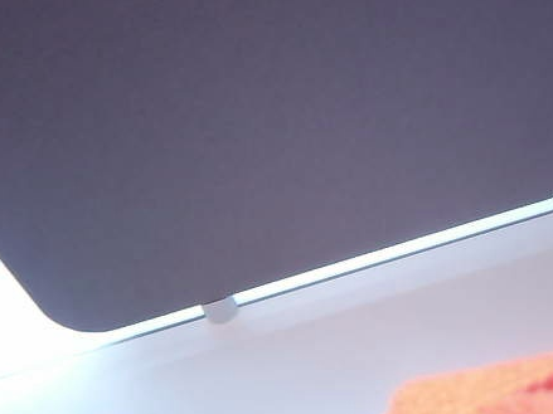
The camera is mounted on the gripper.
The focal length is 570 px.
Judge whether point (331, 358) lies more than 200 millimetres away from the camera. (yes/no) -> Yes
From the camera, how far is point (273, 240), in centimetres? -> 36.4 centimetres
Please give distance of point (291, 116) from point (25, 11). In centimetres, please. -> 13.2 centimetres
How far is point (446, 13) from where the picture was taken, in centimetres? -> 29.4 centimetres
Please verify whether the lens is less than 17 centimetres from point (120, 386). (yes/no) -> No
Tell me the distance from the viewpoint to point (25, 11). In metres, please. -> 0.270 metres
